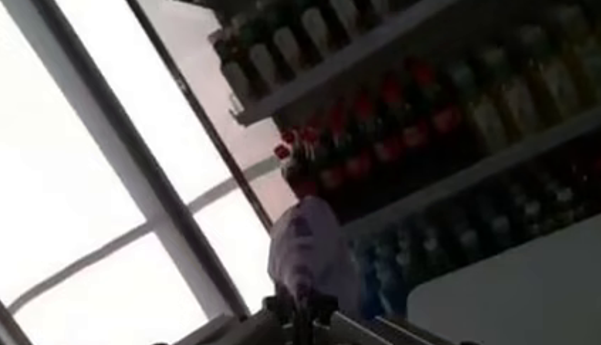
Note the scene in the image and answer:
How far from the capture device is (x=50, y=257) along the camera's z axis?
2.016m

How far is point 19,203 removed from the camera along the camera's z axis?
1.940 m

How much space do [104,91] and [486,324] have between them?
165.5 cm

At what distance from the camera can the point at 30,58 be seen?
173.4cm

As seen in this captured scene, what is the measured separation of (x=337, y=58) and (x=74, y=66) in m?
1.188

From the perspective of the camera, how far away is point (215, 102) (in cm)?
162.1

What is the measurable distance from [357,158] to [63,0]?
1.278 metres

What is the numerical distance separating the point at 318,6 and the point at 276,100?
0.731 feet

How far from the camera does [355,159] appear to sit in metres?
1.068

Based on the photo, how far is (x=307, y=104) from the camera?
1.407m

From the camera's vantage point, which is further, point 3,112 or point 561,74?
point 3,112

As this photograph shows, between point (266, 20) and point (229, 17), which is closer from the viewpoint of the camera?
point (266, 20)

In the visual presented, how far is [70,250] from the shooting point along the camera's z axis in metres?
1.997

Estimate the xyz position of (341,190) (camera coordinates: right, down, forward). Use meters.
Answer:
(0.095, 0.044, 1.109)

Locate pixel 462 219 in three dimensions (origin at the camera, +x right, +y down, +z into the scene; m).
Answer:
(0.400, 0.116, 1.179)

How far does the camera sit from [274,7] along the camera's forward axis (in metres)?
1.041

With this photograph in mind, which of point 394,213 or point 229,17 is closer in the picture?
point 394,213

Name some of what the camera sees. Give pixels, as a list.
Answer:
- lavender fabric (309,250)
